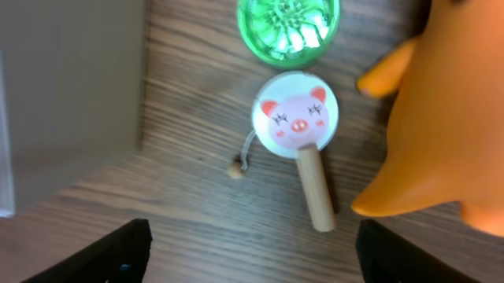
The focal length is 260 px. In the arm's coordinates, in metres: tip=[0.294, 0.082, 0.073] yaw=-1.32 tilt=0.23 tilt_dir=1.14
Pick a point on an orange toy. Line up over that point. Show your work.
Orange toy: at (441, 118)
Where the gripper would land: (272, 159)
Offset right in the picture ≈ 0.071 m
Offset up in the picture ≈ 0.041 m
Picture right, in the arm's axes = (cos(yaw), sin(yaw)) = (cos(-1.32), sin(-1.32)) = (0.248, -0.969)
Picture up, in the arm's axes = (-sin(yaw), cos(yaw)) = (0.969, 0.248)
Move = offset right * picture right + offset up * picture up = 0.071 * (0.248, -0.969) + 0.041 * (0.969, 0.248) = (0.057, -0.059) m
Target = tip + move = (0.294, 0.082) + (0.057, -0.059) = (0.351, 0.023) m
Length of the move = sqrt(0.057^2 + (-0.059)^2) = 0.082 m
Lined up before moving (within 0.02 m)? 0.082 >= 0.02, so no
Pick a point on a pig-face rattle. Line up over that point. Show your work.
Pig-face rattle: at (295, 122)
Where the gripper would land: (272, 159)
Offset right in the picture ≈ 0.015 m
Offset up in the picture ≈ 0.029 m
Picture right, in the arm's axes = (cos(yaw), sin(yaw)) = (cos(-1.32), sin(-1.32)) = (0.248, -0.969)
Picture up, in the arm's axes = (-sin(yaw), cos(yaw)) = (0.969, 0.248)
Move = offset right * picture right + offset up * picture up = 0.015 * (0.248, -0.969) + 0.029 * (0.969, 0.248) = (0.032, -0.007) m
Target = tip + move = (0.294, 0.082) + (0.032, -0.007) = (0.326, 0.075) m
Length of the move = sqrt(0.032^2 + (-0.007)^2) = 0.033 m
Lined up before moving (within 0.02 m)? 0.033 >= 0.02, so no
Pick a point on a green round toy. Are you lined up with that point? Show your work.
Green round toy: at (289, 28)
Where the gripper would land: (272, 159)
Offset right in the picture ≈ 0.009 m
Offset up in the picture ≈ 0.078 m
Picture right, in the arm's axes = (cos(yaw), sin(yaw)) = (cos(-1.32), sin(-1.32)) = (0.248, -0.969)
Picture up, in the arm's axes = (-sin(yaw), cos(yaw)) = (0.969, 0.248)
Move = offset right * picture right + offset up * picture up = 0.009 * (0.248, -0.969) + 0.078 * (0.969, 0.248) = (0.078, 0.011) m
Target = tip + move = (0.294, 0.082) + (0.078, 0.011) = (0.372, 0.093) m
Length of the move = sqrt(0.078^2 + 0.011^2) = 0.079 m
Lined up (within 0.02 m)? 0.079 >= 0.02, so no
